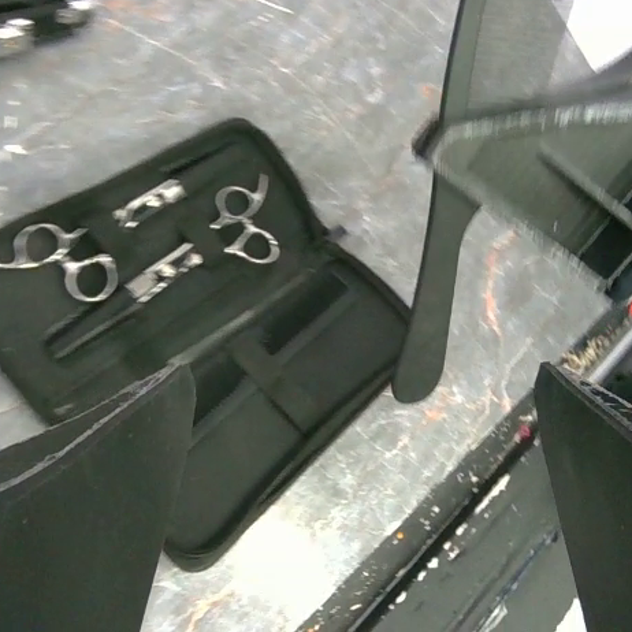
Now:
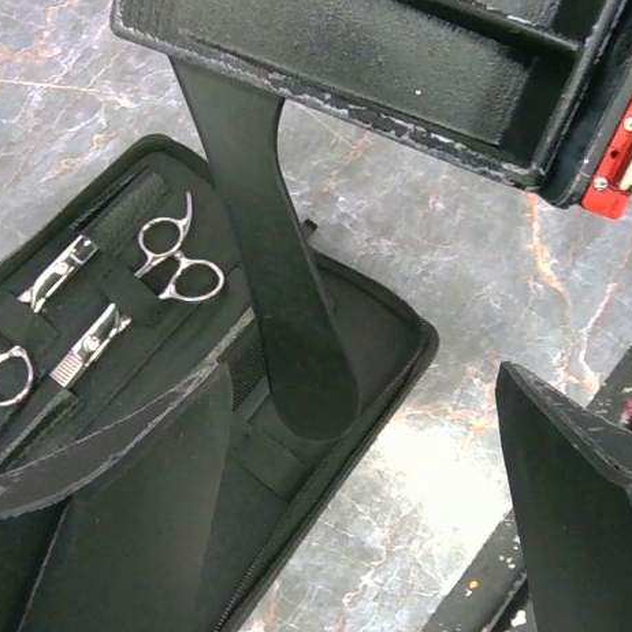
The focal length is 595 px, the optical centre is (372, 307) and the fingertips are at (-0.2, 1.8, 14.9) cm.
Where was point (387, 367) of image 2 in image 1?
[386, 356]
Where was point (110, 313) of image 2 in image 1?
[185, 250]
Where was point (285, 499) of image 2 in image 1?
[302, 434]
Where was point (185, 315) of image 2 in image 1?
[240, 270]
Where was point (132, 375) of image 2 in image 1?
[189, 307]
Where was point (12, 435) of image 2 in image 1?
[85, 328]
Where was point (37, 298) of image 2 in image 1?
[128, 220]
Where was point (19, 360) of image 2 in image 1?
[101, 266]
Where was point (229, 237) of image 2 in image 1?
[285, 219]
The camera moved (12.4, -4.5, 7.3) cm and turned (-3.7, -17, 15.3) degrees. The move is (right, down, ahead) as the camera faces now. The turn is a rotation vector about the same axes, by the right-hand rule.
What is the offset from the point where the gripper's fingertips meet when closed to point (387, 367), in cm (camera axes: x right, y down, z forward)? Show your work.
Match in image 1: (386, 356)
Lens distortion: small
Without the rotation = (386, 356) rotated by (3.7, 17, -15.3) degrees = (575, 289)
Shift in x = 575 − 387 = 188 px
Pixels from centre = 575 − 372 = 203 px
Depth = (focal length × move right − pixels from centre × move ahead) / shift = (595 × 12.4 − 203 × 7.3) / 188 = (7378 − 1481.9) / 188 = 5896.1 / 188 = 31.4 cm
Right of the camera = (x − centre x) × depth / focal length = (387 − 372) × 31.4 / 595 = 0.8 cm
Down from the camera = (y − centre y) × depth / focal length = (367 − 307) × 31.4 / 595 = 3.2 cm
Offset = (right, down, depth) − fingertips = (0.8, 3.2, 31.4) − (-0.2, 1.8, 14.9) = (1.0, 1.4, 16.5) cm
Between the fingers? no
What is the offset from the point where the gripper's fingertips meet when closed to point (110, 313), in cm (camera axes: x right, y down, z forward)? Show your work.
Match in image 1: (185, 250)
Lens distortion: small
Without the rotation = (185, 250) rotated by (3.7, 17, -15.3) degrees = (352, 241)
Shift in x = 352 − 110 = 242 px
Pixels from centre = 352 − 372 = -20 px
Depth = (focal length × move right − pixels from centre × move ahead) / shift = (595 × 12.4 − (-20) × 7.3) / 242 = (7378 − (-146)) / 242 = 7524 / 242 = 31.1 cm
Right of the camera = (x − centre x) × depth / focal length = (110 − 372) × 31.1 / 595 = -13.7 cm
Down from the camera = (y − centre y) × depth / focal length = (313 − 307) × 31.1 / 595 = 0.3 cm
Offset = (right, down, depth) − fingertips = (-13.7, 0.3, 31.1) − (-0.2, 1.8, 14.9) = (-13.5, -1.5, 16.2) cm
Between the fingers? no
